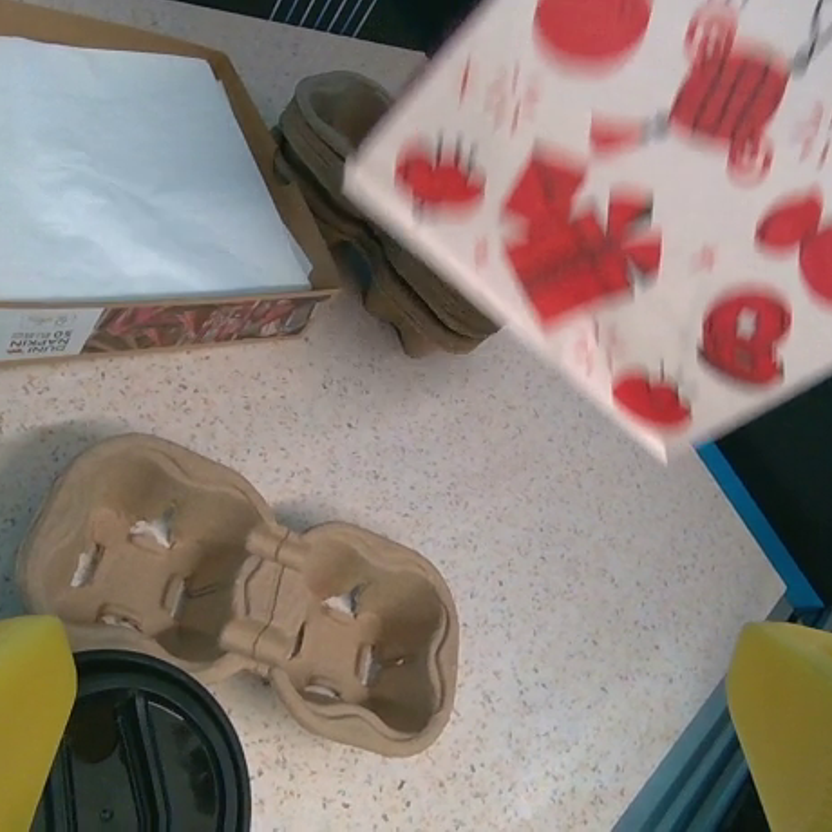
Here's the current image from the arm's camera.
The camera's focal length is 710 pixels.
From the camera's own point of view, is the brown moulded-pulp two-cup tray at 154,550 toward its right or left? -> Left
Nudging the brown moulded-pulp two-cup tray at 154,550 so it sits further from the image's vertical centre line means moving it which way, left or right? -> Left
